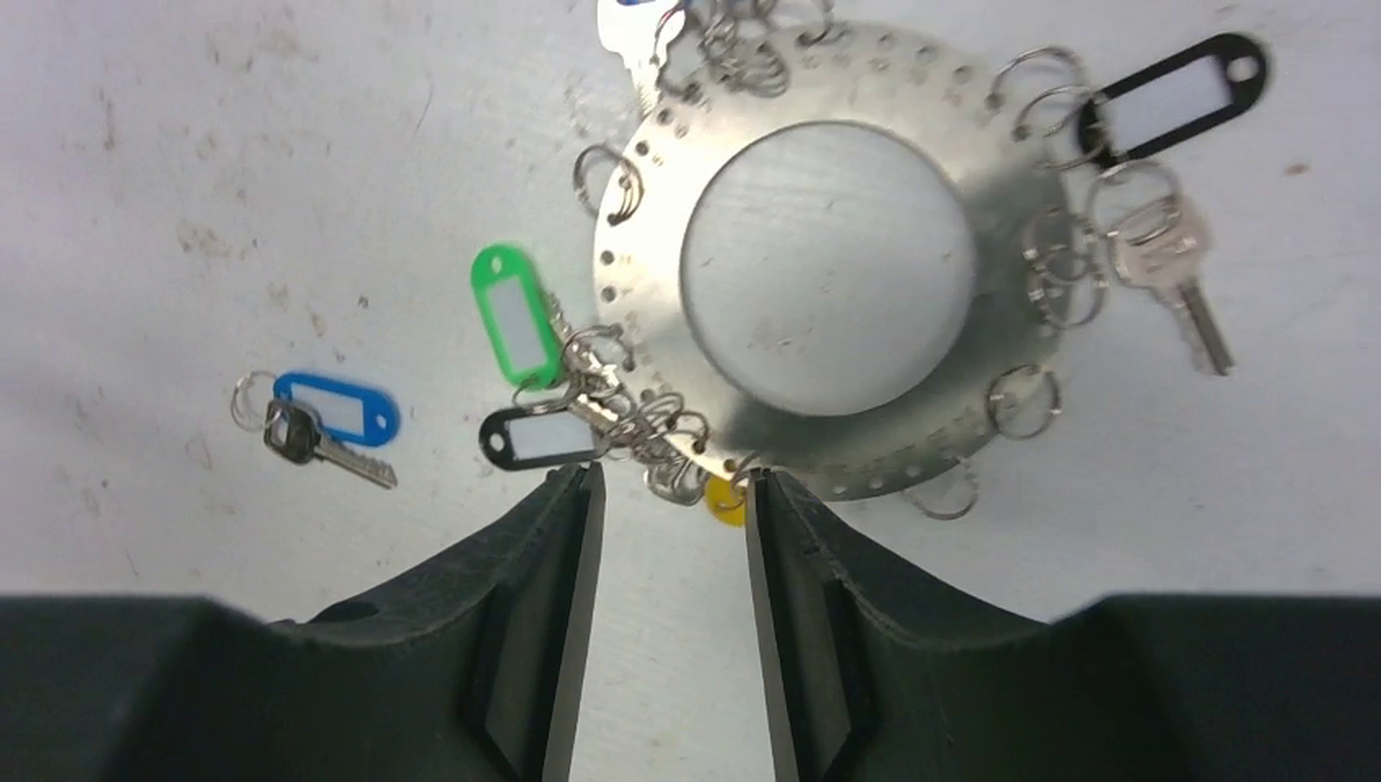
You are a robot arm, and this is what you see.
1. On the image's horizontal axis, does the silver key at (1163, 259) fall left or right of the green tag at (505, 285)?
Right
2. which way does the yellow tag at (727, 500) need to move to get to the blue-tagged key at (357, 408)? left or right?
Left
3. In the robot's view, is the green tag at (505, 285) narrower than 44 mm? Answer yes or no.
Yes
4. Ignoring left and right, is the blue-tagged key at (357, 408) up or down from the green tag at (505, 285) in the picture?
Down
